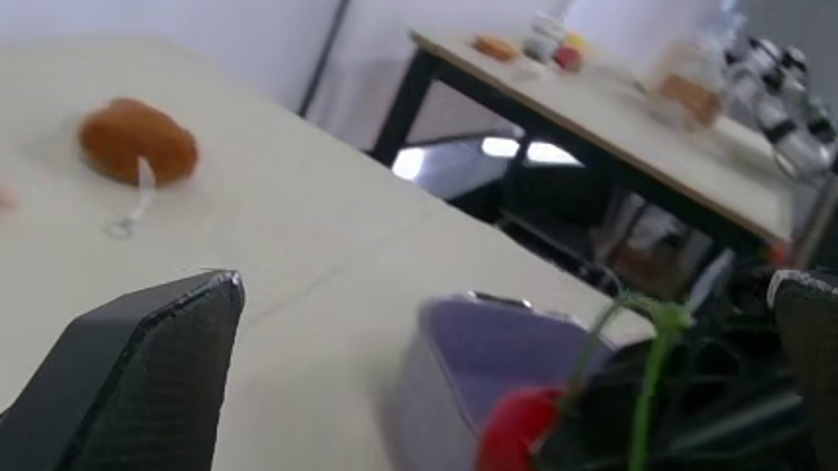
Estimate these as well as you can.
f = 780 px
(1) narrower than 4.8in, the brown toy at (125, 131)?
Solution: yes
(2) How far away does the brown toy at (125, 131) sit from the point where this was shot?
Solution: About 54.5cm from the camera.
